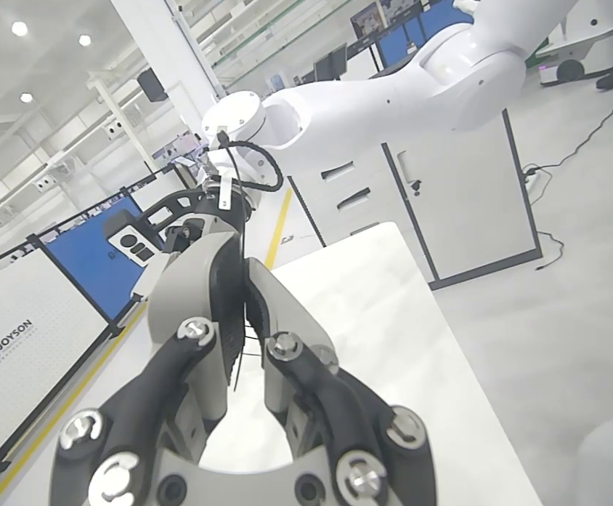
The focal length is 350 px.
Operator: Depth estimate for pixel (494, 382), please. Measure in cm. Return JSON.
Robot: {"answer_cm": 113.5}
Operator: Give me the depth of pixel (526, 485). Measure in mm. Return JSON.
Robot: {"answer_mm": 273}
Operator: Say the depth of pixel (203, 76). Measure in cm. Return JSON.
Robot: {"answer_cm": 395.7}
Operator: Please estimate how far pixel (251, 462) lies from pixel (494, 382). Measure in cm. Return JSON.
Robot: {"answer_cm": 99.8}
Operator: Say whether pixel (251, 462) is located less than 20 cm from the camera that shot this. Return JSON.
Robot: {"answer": false}
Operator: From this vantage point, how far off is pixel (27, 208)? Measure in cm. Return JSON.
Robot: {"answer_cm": 432.3}
